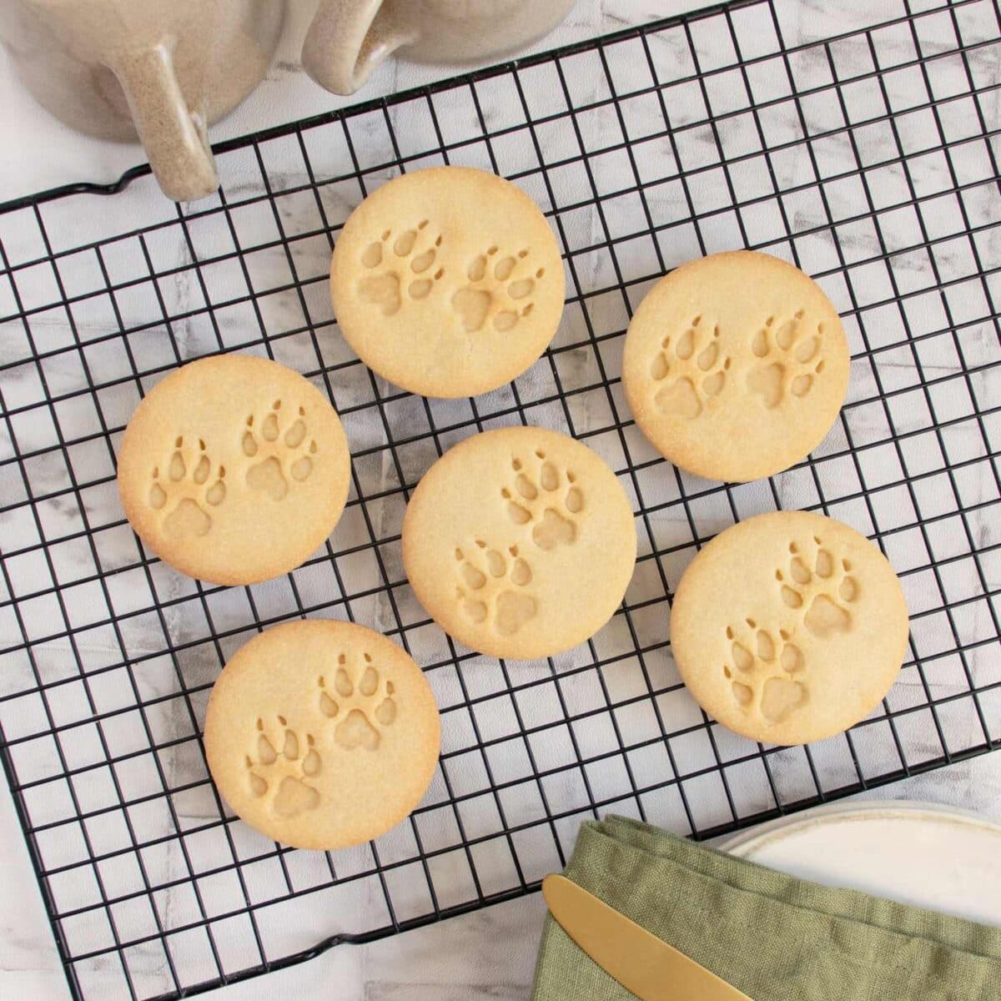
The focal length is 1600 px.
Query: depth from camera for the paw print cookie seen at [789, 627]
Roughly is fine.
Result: The z-distance from the camera to the paw print cookie seen at [789, 627] is 47 cm.
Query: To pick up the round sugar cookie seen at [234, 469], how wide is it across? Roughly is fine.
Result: The span of the round sugar cookie seen at [234, 469] from edge to edge is 7 cm.
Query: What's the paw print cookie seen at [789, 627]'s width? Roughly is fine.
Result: The real-world width of the paw print cookie seen at [789, 627] is close to 7 cm.
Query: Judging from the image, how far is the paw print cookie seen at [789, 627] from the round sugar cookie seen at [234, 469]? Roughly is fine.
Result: A straight line from the paw print cookie seen at [789, 627] to the round sugar cookie seen at [234, 469] would be 17 cm long.
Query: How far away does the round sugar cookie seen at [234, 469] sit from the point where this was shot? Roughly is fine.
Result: Relative to the camera, the round sugar cookie seen at [234, 469] sits at a depth of 47 cm.
